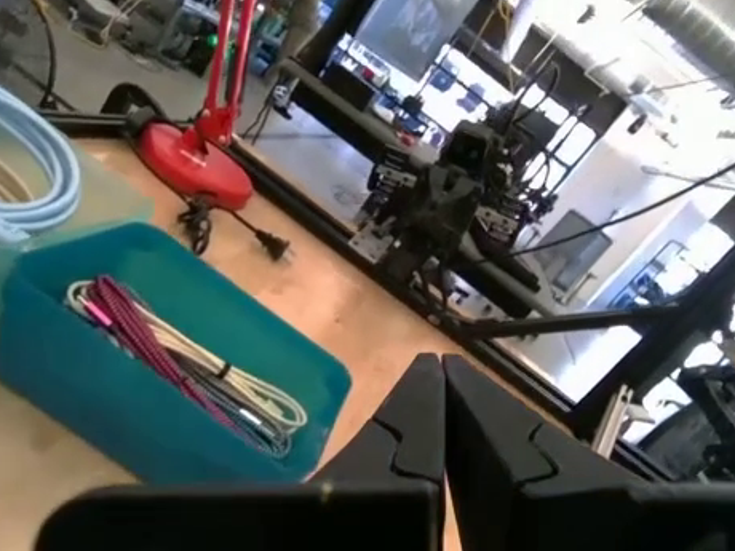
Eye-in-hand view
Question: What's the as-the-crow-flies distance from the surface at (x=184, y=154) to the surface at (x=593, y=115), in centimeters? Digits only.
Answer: 455.6

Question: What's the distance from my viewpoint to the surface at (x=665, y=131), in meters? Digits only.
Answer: 4.276

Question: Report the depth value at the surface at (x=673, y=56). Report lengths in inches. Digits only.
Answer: 158.3

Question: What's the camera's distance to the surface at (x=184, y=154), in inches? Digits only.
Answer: 24.6

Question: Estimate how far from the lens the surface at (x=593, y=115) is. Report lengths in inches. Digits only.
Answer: 174.1

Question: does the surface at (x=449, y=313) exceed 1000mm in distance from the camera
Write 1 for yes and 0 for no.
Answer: 0

